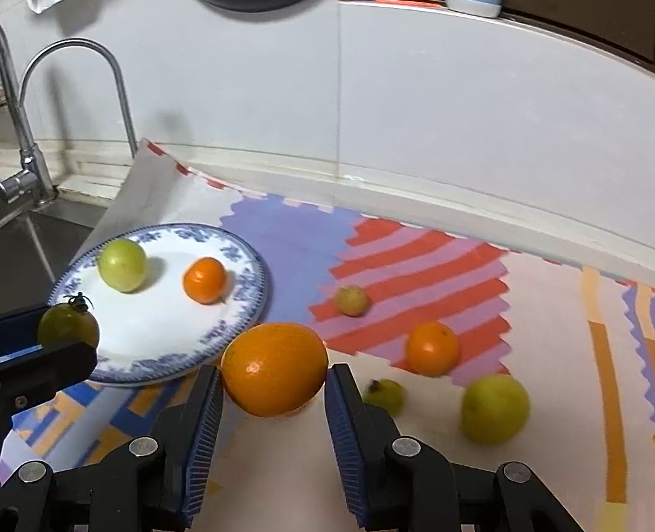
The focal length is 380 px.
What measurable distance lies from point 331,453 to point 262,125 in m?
0.368

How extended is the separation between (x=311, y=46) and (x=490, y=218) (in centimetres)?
26.7

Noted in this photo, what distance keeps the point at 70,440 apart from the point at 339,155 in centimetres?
39.2

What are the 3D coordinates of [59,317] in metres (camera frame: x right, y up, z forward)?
(-0.109, -0.021, 0.127)

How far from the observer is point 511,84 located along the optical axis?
1.038ft

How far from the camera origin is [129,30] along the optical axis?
1.295ft

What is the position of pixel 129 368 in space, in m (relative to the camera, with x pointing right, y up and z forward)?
(-0.150, -0.080, 0.257)

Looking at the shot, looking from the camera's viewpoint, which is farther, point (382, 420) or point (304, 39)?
point (304, 39)

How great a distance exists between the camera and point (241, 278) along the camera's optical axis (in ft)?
1.143

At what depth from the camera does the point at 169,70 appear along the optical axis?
0.422 meters

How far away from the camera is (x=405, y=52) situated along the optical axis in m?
0.334

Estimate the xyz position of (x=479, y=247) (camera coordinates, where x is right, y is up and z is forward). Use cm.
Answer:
(17.1, 2.1, 40.4)

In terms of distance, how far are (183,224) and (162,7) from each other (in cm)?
28.6

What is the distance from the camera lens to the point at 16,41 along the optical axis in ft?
1.459

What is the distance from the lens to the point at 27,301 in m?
0.339

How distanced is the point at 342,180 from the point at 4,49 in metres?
0.554

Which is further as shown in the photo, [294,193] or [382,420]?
[294,193]

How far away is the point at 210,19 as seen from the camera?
0.365m

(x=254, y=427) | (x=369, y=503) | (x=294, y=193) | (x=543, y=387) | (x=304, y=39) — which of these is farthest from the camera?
(x=294, y=193)

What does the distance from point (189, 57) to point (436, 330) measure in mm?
416

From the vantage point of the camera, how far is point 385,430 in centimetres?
8.7

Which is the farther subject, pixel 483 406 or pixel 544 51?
pixel 544 51

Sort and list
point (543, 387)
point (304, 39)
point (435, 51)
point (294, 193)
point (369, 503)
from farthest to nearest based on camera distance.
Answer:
1. point (294, 193)
2. point (304, 39)
3. point (435, 51)
4. point (543, 387)
5. point (369, 503)
